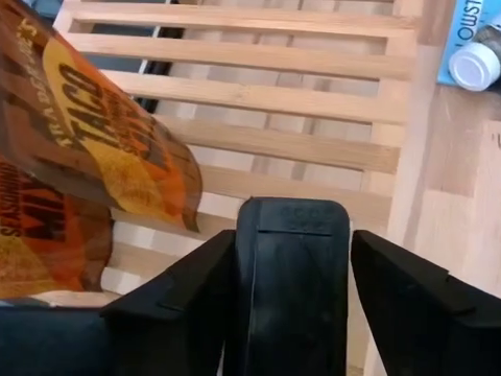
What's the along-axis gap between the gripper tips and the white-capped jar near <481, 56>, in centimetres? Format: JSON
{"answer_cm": 23}
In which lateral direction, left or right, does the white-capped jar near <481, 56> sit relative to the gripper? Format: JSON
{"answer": "right"}
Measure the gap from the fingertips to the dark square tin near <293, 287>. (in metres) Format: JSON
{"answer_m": 0.03}
